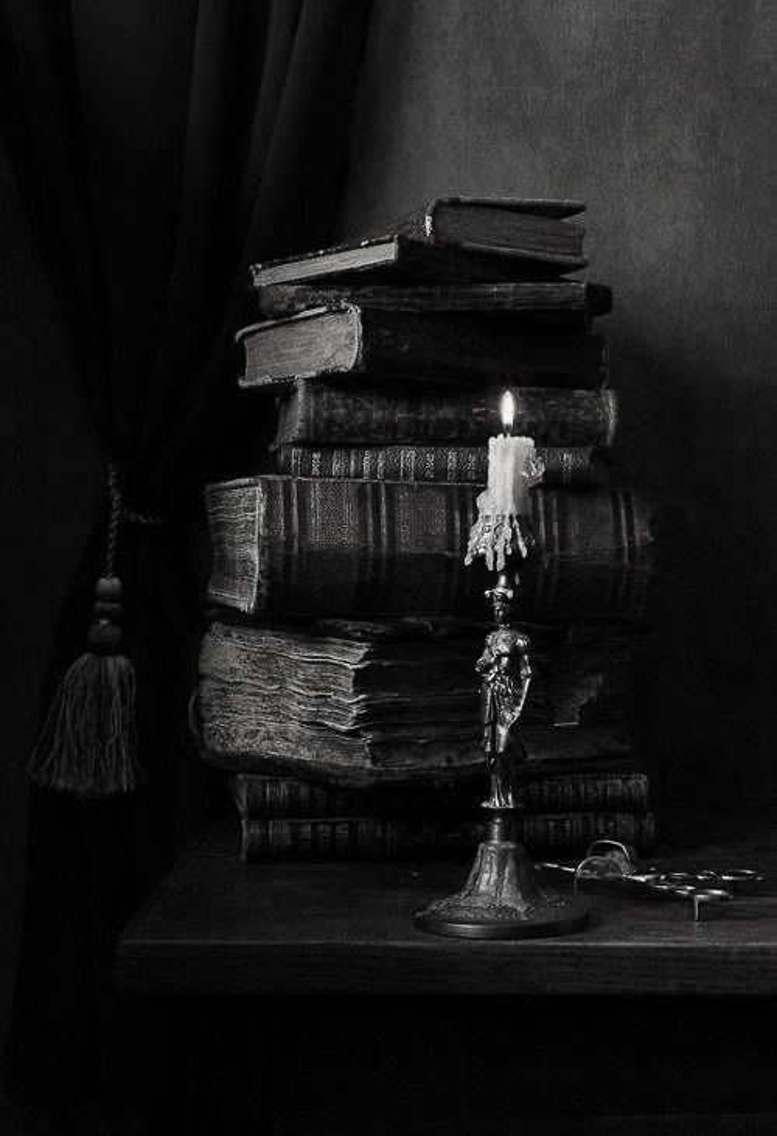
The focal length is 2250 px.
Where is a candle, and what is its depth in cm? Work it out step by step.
Position in the image: (504, 494)
Edges: (493, 568), (508, 390)
Size in pixels = √((508 − 493)² + (568 − 390)²) = 179 px
Physical size ≈ 9.7 cm
Distance from the camera = focal length × physical size / size in pixels = 2250 × 9.7 / 179 = 121.9 cm
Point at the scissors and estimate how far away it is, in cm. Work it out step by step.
Position in the image: (653, 877)
Edges: (535, 864), (762, 881)
Size in pixels = √((762 − 535)² + (881 − 864)²) = 228 px
Physical size ≈ 13.3 cm
Distance from the camera = focal length × physical size / size in pixels = 2250 × 13.3 / 228 = 131.2 cm
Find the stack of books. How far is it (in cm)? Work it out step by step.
Position in the image: (397, 547)
Edges: (397, 855), (457, 198)
Size in pixels = √((457 − 397)² + (855 − 198)²) = 660 px
Physical size ≈ 41.0 cm
Distance from the camera = focal length × physical size / size in pixels = 2250 × 41.0 / 660 = 139.8 cm
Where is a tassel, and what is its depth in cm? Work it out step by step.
Position in the image: (94, 701)
Edges: (81, 794), (112, 465)
Size in pixels = √((112 − 81)² + (794 − 465)²) = 330 px
Physical size ≈ 22.1 cm
Distance from the camera = focal length × physical size / size in pixels = 2250 × 22.1 / 330 = 150.7 cm
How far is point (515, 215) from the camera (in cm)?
141.2
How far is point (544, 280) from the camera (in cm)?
144.7
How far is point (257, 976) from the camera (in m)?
1.182
